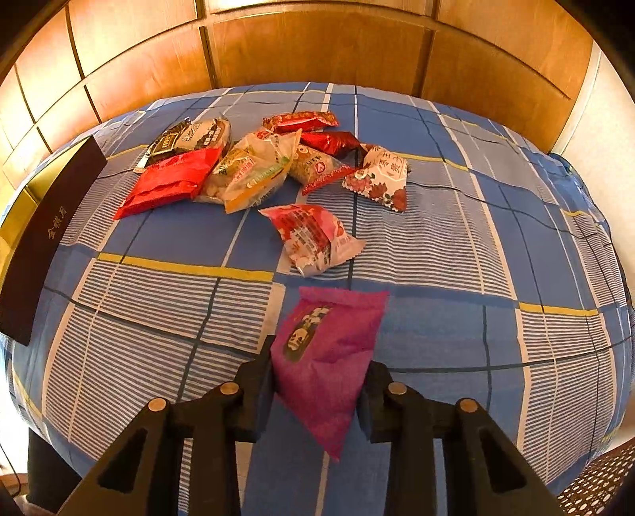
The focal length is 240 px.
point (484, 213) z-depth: 17.6 centimetres
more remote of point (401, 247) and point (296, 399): point (401, 247)
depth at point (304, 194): 16.9 centimetres
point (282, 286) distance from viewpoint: 14.0 centimetres
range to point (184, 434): 6.1 centimetres
